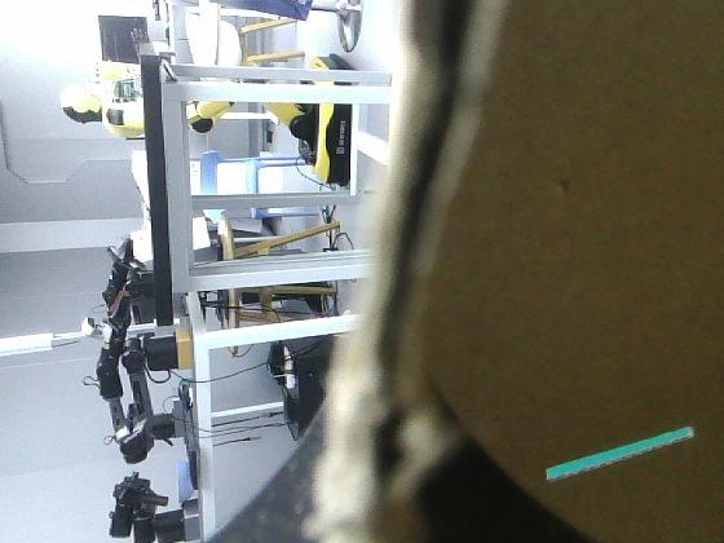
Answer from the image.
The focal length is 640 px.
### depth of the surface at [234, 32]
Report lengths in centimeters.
Its depth is about 493.4 cm.

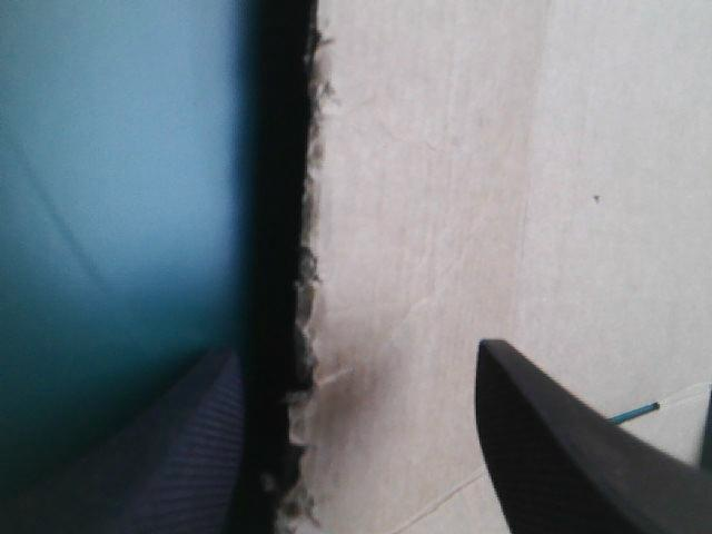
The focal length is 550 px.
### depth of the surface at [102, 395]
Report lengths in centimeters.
Its depth is about 11.0 cm.

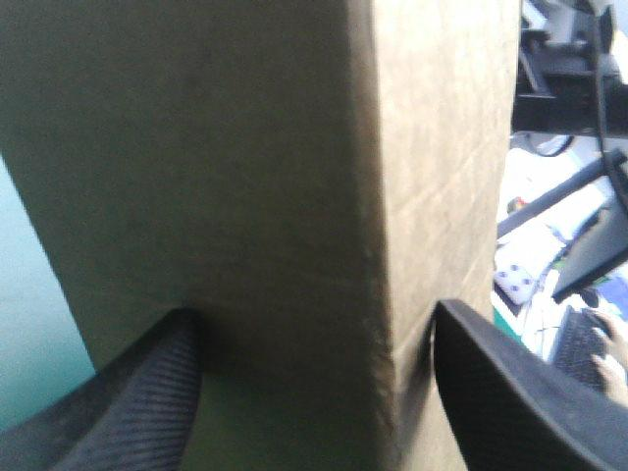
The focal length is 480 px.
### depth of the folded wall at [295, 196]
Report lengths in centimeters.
Its depth is about 8.8 cm.

